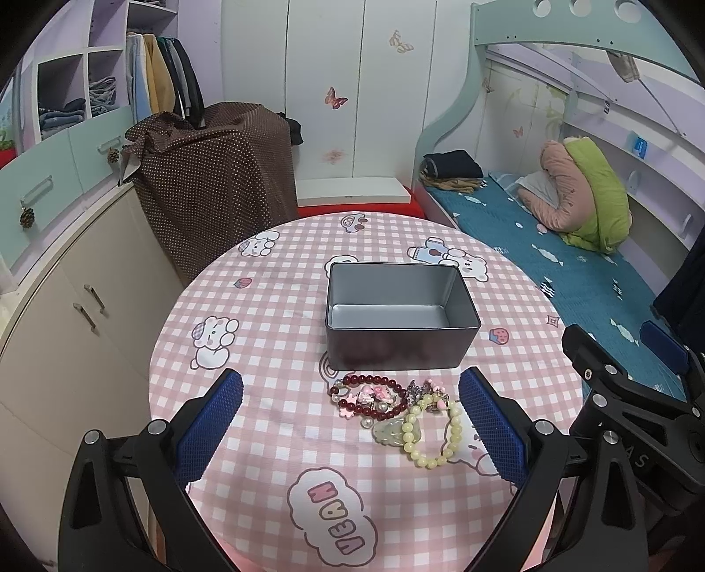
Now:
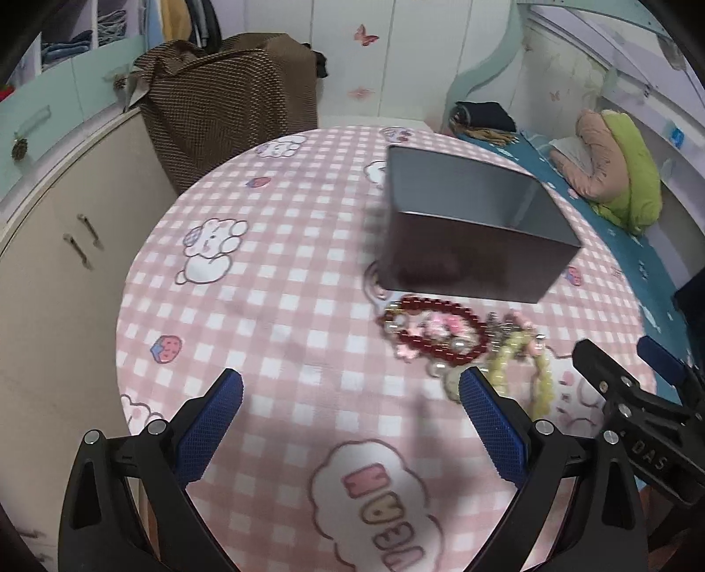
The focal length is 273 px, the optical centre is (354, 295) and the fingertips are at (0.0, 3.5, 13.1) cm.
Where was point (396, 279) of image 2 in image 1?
[342, 362]
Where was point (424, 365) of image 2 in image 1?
[360, 421]
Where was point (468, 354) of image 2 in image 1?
[390, 412]
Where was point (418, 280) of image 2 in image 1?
[358, 362]
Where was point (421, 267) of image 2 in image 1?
[359, 353]
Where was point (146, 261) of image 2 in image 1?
[165, 349]
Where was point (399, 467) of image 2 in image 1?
[343, 484]
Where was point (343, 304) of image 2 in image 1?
[306, 382]
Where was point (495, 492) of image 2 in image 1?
[414, 503]
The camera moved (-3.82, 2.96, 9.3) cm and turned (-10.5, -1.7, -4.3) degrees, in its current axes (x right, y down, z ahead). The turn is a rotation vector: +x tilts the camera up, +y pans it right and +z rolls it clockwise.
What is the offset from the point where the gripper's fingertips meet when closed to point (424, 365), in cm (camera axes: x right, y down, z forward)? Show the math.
Match in image 1: (360, 421)
Lens distortion: small
With the camera's turn undone = (360, 421) rotated by (10.5, 1.7, 4.3) degrees = (360, 365)
Shift in x = 360 - 424 = -64 px
Pixels from centre = 360 - 354 = 6 px
Depth = (focal length * move right - pixels from centre * move ahead) / shift = (273 * (-3.82) - 6 * 9.3) / (-64) = (-1042.86 - 55.8) / (-64) = -1098.66 / (-64) = 17.2 cm
Right of the camera ≈ 4.7 cm
Down from the camera ≈ 4.7 cm
Offset = (right, down, depth) - fingertips = (4.7, 4.7, 17.2) - (0.0, 3.5, 13.1) = (4.7, 1.2, 4.1) cm
Between the fingers? no
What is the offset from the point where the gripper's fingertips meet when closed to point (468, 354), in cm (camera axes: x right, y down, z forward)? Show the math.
Match in image 1: (390, 412)
Lens distortion: too large to triangulate
Estimated depth ≈ 16.2 cm
Right of the camera ≈ 7.4 cm
Down from the camera ≈ 3.8 cm
Offset = (right, down, depth) - fingertips = (7.4, 3.8, 16.2) - (0.0, 3.5, 13.1) = (7.4, 0.3, 3.1) cm
Between the fingers? no
